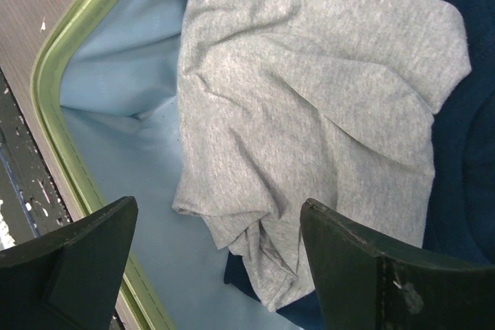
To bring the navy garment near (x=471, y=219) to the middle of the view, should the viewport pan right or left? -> right
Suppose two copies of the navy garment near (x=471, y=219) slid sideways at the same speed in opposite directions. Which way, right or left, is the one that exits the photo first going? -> right
